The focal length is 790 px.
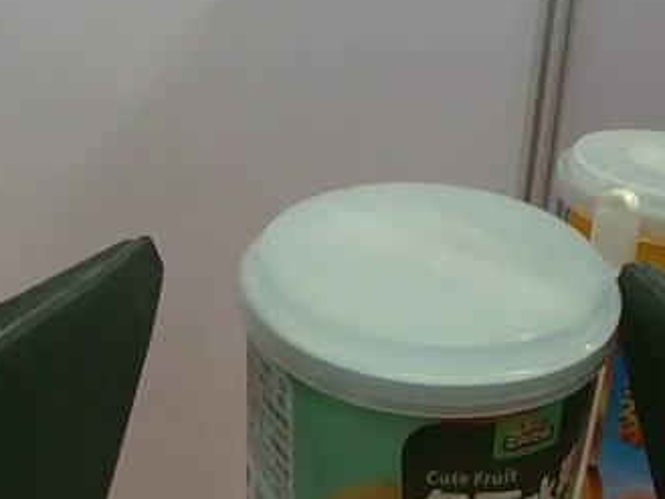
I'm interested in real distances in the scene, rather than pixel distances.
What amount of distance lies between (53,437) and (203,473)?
547 mm

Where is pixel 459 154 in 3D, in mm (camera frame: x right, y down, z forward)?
(124, -93, 758)

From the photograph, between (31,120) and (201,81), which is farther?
(201,81)

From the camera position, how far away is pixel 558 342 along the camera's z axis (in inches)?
4.90

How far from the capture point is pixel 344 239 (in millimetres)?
146

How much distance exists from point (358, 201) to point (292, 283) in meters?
0.035

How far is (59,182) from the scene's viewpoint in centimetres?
47.1

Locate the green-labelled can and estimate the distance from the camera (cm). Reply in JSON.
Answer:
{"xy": [427, 308], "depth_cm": 12.8}

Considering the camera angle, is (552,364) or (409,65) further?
(409,65)

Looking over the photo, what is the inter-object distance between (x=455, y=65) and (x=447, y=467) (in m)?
0.629

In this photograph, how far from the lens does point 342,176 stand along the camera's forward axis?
648 mm

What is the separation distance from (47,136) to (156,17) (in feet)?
0.323

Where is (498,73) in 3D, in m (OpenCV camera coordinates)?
(0.165, -0.175, 0.766)

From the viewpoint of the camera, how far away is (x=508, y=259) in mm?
143

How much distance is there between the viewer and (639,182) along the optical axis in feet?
0.623

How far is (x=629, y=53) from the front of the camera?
2.477 ft

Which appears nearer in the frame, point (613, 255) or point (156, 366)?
point (613, 255)

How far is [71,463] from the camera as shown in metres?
0.120
